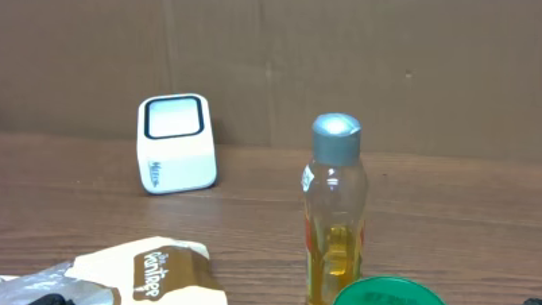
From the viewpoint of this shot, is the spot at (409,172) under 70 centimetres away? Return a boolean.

True

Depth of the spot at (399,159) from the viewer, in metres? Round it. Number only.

0.60

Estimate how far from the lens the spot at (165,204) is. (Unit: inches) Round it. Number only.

21

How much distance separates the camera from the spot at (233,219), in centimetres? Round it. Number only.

49

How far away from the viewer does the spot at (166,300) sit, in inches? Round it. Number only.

12

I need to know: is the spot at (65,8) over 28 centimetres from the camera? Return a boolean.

True

